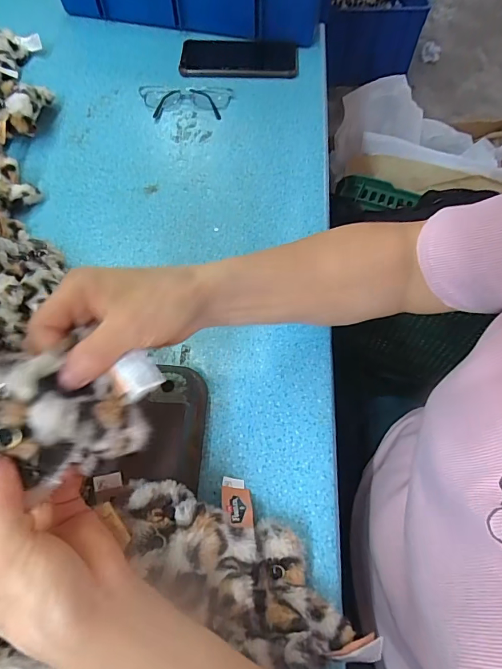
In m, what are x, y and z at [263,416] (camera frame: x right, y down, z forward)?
(0.011, 0.070, 0.357)

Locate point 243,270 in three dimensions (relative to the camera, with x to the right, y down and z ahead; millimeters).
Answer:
(-5, -43, 283)

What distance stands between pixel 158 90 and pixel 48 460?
0.539 meters

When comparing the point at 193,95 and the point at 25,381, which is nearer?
the point at 25,381

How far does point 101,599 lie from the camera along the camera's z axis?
0.668 feet

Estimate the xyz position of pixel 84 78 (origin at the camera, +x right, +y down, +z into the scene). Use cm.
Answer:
(-23.7, -36.6, 59.7)

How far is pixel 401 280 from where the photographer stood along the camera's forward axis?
1.088 feet

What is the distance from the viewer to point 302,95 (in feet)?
1.887

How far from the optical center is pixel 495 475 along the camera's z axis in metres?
0.236

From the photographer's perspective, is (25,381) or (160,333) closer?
(25,381)

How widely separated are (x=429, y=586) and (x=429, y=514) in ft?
0.141

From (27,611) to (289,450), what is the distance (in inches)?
8.17

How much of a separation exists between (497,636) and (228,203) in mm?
432

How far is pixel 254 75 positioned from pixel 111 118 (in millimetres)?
207

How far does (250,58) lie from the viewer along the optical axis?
593 millimetres

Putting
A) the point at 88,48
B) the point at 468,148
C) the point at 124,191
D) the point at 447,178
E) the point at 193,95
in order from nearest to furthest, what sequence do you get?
the point at 124,191 → the point at 193,95 → the point at 88,48 → the point at 447,178 → the point at 468,148

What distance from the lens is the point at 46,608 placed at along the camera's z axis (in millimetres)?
188

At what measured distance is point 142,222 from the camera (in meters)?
0.471

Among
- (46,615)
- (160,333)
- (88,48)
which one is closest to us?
(46,615)

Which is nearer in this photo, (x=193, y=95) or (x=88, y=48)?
(x=193, y=95)

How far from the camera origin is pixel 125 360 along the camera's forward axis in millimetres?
235

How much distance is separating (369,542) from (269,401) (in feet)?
0.600

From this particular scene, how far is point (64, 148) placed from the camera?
1.754ft
